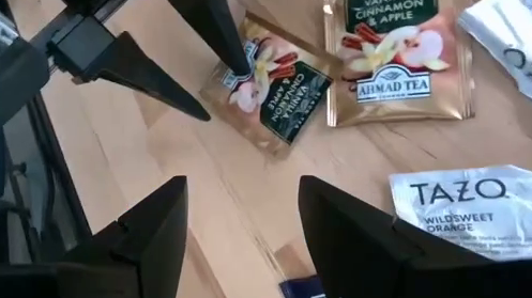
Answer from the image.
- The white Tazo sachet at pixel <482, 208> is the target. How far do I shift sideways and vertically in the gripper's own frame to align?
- 10.0 cm to the right / 2.5 cm down
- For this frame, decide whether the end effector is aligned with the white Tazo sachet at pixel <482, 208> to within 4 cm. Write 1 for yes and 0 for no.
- 0
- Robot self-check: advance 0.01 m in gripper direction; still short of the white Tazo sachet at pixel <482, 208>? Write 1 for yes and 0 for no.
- 1
